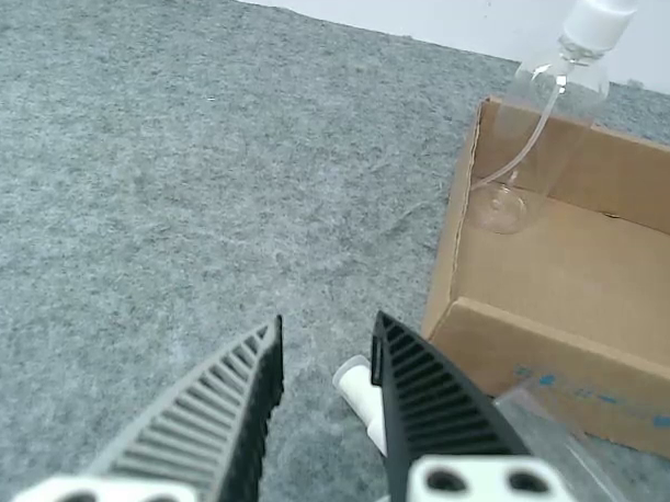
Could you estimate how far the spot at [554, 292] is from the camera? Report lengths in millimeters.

About 262mm

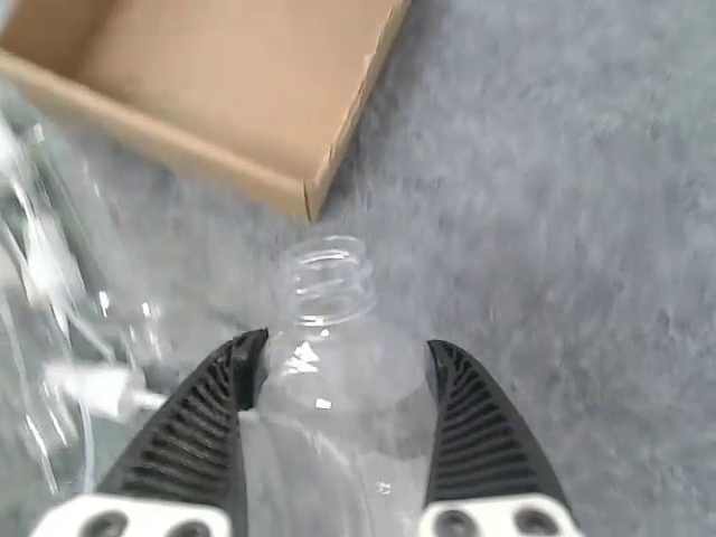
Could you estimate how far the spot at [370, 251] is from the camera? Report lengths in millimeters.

About 267mm

